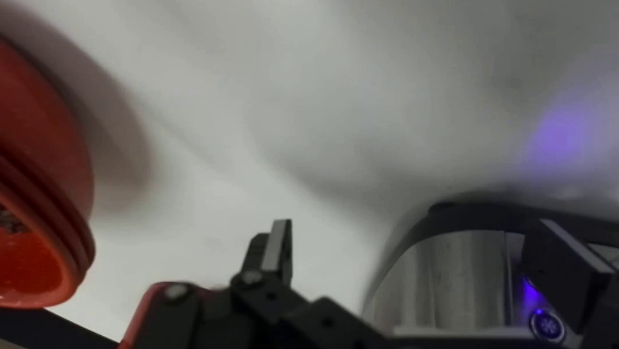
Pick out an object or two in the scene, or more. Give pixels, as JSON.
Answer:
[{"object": "button", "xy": [547, 325]}]

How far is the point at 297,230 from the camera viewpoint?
0.726ft

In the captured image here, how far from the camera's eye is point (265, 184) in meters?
0.198

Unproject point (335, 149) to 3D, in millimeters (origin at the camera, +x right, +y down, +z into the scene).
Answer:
(11, -10, 171)

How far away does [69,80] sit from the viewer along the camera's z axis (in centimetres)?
17.7

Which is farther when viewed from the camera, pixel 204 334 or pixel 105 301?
pixel 105 301

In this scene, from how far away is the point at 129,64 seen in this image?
16.3 centimetres

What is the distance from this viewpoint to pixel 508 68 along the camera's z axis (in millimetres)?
129

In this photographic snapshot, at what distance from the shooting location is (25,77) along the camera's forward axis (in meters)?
0.159

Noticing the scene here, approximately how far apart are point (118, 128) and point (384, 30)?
127 millimetres

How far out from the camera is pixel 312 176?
0.187m

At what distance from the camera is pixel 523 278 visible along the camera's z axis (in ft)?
0.505

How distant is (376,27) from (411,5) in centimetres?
1.2

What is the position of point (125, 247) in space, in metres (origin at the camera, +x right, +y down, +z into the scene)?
(-0.120, 0.048, 0.281)

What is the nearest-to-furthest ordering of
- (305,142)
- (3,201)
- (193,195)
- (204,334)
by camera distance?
(204,334) < (3,201) < (305,142) < (193,195)

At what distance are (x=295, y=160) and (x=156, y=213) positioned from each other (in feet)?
0.339

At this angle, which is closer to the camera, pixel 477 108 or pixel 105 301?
pixel 477 108

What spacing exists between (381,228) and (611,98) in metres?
0.109
